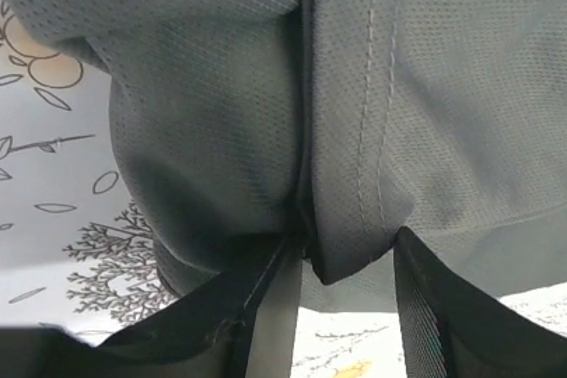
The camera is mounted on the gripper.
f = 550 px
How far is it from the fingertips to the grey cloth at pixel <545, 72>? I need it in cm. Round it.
7 centimetres

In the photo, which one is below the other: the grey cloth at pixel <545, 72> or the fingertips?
the fingertips

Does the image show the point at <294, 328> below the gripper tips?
yes

